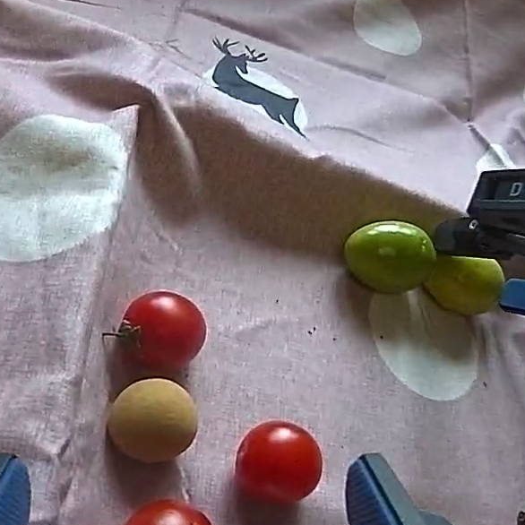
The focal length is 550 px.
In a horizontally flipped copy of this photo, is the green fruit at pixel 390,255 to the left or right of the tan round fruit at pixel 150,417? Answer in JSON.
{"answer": "left"}
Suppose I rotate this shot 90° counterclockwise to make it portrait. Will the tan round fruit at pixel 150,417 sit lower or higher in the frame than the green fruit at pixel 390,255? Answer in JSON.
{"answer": "lower"}
